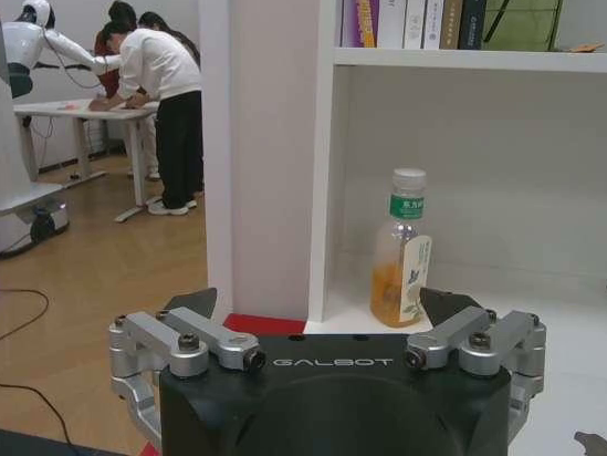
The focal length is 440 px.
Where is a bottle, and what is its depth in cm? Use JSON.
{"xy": [401, 257], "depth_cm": 53.6}
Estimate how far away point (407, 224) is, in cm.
53.8
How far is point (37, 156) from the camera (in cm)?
408.2
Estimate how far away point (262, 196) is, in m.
0.807
